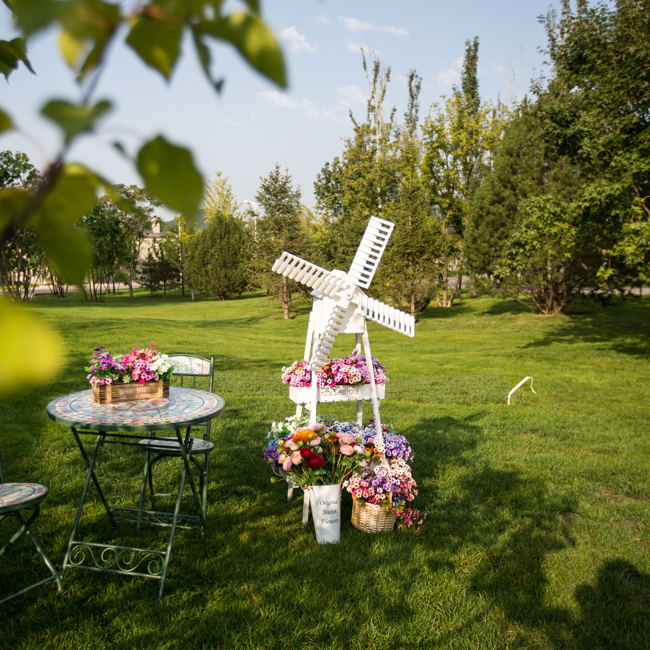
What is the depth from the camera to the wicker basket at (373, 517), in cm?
407.0
